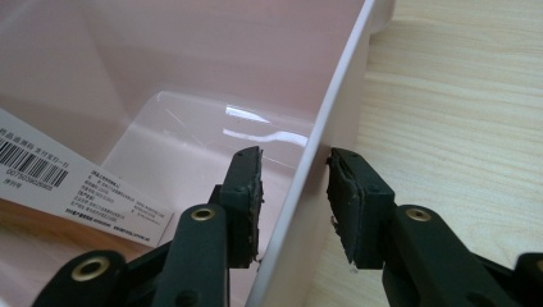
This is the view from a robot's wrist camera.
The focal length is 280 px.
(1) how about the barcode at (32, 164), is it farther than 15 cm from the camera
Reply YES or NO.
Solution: NO
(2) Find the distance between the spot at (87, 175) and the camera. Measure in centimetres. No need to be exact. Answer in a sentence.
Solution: Looking through the camera, the spot at (87, 175) is about 13 cm away.
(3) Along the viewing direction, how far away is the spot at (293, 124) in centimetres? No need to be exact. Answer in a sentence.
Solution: The depth at the spot at (293, 124) is 22 cm.
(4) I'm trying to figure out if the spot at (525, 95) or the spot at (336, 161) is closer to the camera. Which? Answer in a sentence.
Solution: Between the spot at (525, 95) and the spot at (336, 161), the one closer to the camera is the spot at (336, 161).
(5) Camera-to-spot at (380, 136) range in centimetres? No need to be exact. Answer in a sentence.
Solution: The depth at the spot at (380, 136) is 21 cm.
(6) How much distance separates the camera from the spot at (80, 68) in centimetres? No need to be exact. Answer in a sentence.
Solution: The estimated depth of the spot at (80, 68) from the camera is 21 cm.
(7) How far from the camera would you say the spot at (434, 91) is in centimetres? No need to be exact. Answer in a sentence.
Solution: From where the picture was taken, the spot at (434, 91) is about 22 cm away.
